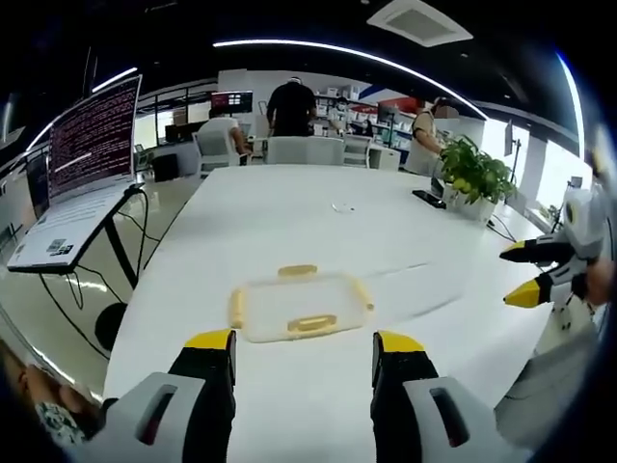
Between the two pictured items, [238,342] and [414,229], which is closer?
[238,342]

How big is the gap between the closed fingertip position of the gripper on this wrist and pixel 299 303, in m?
0.165

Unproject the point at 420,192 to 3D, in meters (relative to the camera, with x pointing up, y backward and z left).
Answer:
(0.211, -0.794, -0.522)

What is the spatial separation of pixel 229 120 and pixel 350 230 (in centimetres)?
205.8

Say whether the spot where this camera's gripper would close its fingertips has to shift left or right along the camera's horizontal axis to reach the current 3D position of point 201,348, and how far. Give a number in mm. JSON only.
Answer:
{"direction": "left", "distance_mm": 47}

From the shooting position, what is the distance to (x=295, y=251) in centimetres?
39.0

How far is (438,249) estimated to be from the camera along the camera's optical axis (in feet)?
1.399

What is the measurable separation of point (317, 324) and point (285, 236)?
0.781 ft

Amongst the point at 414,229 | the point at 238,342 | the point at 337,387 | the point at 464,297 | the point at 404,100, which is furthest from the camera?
the point at 404,100

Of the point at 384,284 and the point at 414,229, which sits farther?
the point at 414,229

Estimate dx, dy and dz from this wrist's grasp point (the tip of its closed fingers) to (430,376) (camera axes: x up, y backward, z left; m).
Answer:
(-0.005, 0.068, -0.053)

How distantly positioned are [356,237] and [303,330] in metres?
0.270

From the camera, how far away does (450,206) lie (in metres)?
0.719

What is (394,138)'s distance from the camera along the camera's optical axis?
3973mm

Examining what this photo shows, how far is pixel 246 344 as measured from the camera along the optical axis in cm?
21.9

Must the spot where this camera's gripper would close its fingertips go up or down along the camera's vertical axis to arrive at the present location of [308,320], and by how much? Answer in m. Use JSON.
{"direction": "down", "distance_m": 0.044}

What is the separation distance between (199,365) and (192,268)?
30.2cm

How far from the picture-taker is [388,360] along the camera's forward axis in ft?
0.238

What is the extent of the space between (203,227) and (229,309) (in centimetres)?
26.2

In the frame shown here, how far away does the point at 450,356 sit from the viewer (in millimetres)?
195

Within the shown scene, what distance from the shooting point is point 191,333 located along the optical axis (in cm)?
21.8

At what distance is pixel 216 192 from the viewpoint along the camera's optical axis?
0.652m

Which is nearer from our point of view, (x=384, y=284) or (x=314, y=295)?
(x=314, y=295)

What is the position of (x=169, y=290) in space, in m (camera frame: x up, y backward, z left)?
(-0.084, -0.272, 0.222)

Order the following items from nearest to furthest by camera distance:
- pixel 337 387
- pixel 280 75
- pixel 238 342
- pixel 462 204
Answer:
pixel 337 387 → pixel 238 342 → pixel 462 204 → pixel 280 75

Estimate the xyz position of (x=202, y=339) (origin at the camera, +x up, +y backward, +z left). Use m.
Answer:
(-0.051, -0.087, 0.053)

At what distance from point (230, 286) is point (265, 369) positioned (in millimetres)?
147
